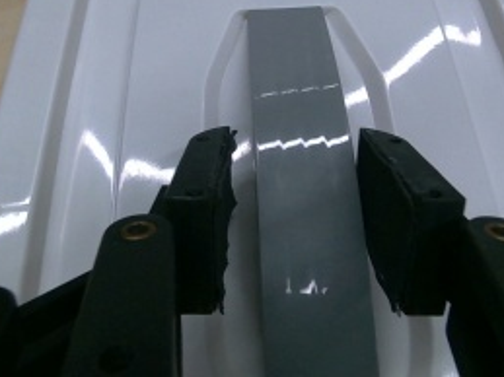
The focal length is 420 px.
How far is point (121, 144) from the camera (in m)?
0.13
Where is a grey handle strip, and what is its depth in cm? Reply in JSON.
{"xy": [294, 76], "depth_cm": 11.7}
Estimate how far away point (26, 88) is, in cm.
12.8
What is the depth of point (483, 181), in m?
0.12
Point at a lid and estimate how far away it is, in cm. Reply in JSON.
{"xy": [88, 105], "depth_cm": 13.1}
